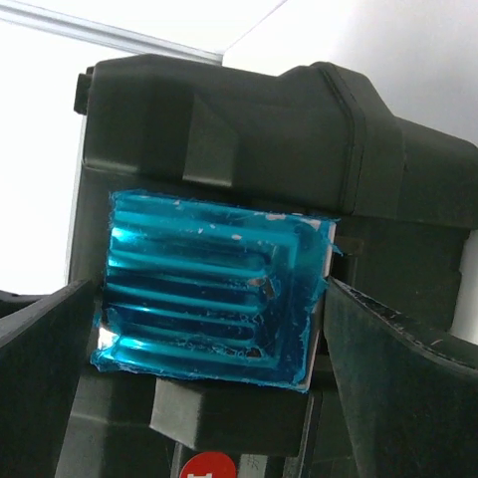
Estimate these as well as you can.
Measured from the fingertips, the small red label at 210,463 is eight centimetres away.
